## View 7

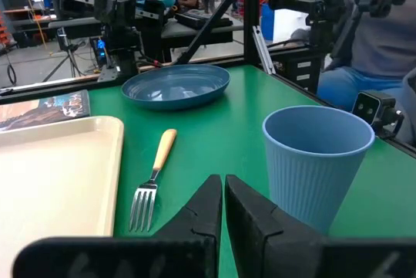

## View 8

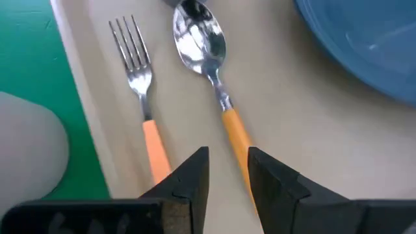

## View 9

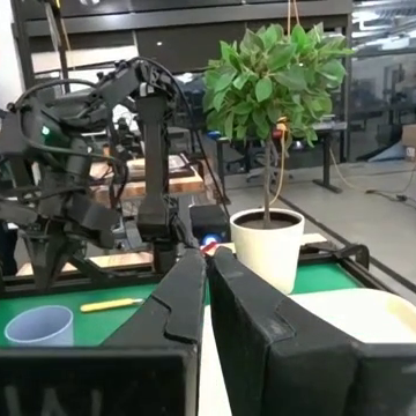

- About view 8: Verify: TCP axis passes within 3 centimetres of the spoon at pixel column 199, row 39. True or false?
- false
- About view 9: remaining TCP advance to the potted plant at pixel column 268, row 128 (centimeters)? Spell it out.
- forty-two centimetres
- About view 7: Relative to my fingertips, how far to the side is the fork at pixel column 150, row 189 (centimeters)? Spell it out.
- eight centimetres left
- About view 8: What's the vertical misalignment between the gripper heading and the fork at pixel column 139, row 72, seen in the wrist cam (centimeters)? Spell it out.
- three centimetres up
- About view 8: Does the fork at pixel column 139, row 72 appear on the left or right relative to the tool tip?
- left
